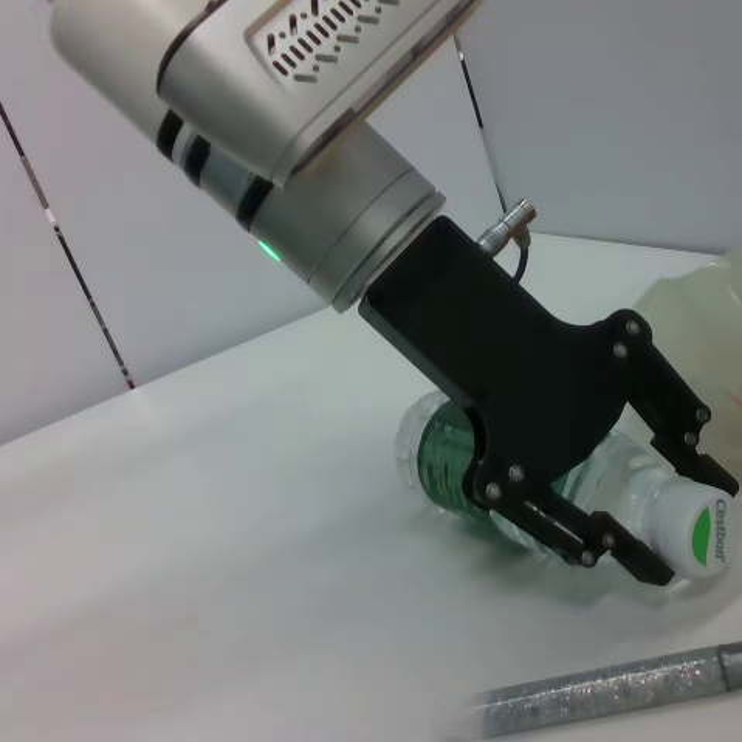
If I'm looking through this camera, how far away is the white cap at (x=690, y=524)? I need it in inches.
13.0 in.
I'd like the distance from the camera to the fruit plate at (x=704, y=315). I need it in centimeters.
50.5 cm.
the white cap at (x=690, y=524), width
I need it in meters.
0.034 m.
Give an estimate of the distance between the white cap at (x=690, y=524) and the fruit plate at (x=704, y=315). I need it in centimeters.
19.9 cm.
